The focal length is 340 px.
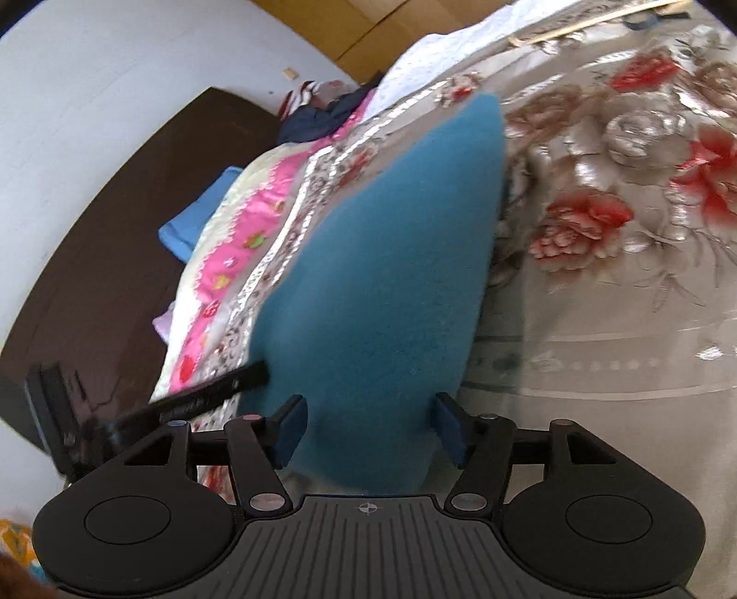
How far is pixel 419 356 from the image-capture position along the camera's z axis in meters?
0.151

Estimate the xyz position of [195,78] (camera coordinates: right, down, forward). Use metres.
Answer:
(-0.848, -1.149, 1.194)

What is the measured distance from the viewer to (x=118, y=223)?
0.881 meters

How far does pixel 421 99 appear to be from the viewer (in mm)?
567

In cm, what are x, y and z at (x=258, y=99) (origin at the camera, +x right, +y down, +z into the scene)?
(-58.3, -112.1, 144.7)

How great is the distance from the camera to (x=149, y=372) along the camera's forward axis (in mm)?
869

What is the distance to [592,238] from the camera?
17.9 cm

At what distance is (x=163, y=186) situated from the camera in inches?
38.67

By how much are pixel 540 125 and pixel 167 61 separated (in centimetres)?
175.2

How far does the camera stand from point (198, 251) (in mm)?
835

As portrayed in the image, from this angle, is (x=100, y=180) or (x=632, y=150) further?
(x=100, y=180)

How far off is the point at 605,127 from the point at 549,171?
0.068 m

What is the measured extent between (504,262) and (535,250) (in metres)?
0.025

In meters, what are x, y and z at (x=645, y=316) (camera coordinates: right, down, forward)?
(0.139, 0.000, 0.133)

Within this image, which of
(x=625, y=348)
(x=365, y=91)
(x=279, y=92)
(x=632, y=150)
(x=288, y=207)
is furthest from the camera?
(x=279, y=92)

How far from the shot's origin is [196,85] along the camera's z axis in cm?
119.9

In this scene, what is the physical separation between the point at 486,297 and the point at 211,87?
1.672 meters

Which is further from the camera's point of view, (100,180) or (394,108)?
(100,180)

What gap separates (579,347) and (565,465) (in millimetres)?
116

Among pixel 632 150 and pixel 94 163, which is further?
pixel 94 163

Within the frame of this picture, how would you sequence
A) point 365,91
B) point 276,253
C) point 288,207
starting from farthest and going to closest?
point 365,91 → point 288,207 → point 276,253

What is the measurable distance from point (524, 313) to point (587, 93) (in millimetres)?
256

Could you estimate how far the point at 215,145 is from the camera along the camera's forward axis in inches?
44.10
